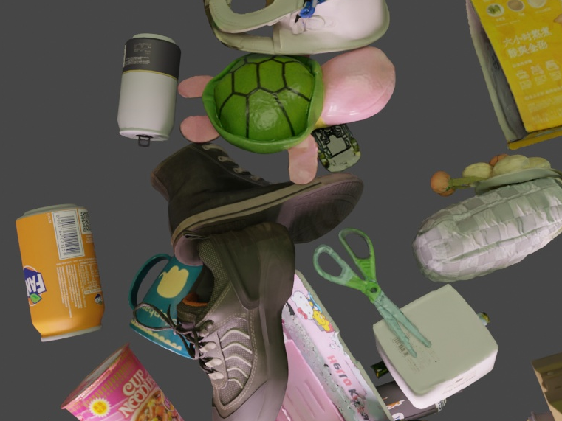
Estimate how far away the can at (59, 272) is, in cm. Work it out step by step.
Edge pixels: (50, 205), (72, 336)
Physical size parallel to the image plane ≈ 14.9 cm
Size in pixels = √((72 - 50)² + (336 - 205)²) = 133 px
Focal length ≈ 680 px
Depth = focal length · physical size / size in pixels = 680 · 14.9 / 133 = 76.2 cm
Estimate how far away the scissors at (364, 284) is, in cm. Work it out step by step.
Edge pixels: (342, 229), (427, 347)
Physical size parallel to the image plane ≈ 16.1 cm
Size in pixels = √((427 - 342)² + (347 - 229)²) = 145 px
Depth = focal length · physical size / size in pixels = 680 · 16.1 / 145 = 75.5 cm
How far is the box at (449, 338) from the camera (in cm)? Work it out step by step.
Edge pixels: (389, 373), (480, 319)
Physical size parallel to the image plane ≈ 11.7 cm
Size in pixels = √((480 - 389)² + (373 - 319)²) = 106 px
Depth = focal length · physical size / size in pixels = 680 · 11.7 / 106 = 75.1 cm
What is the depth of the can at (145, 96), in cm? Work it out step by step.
Edge pixels: (154, 34), (142, 146)
Physical size parallel to the image plane ≈ 13.1 cm
Size in pixels = √((154 - 142)² + (146 - 34)²) = 113 px
Depth = focal length · physical size / size in pixels = 680 · 13.1 / 113 = 78.8 cm
